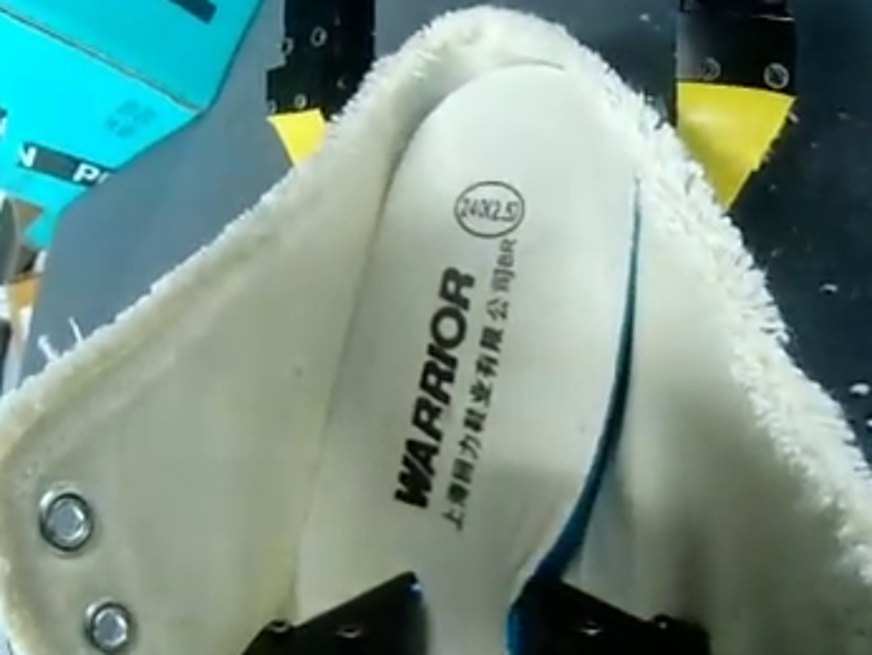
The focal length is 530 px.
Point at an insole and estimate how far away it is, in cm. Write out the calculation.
Position in the image: (480, 379)
Opposite edges: (324, 439), (591, 491)
Apparent size = sqrt((591 - 324)**2 + (491 - 439)**2) = 272 px
Actual size ~ 5.5 cm
Distance from the camera = focal length * actual size / apparent size = 530 * 5.5 / 272 = 10.7 cm
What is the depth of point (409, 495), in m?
0.105
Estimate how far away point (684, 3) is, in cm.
7.3
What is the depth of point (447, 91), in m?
0.105
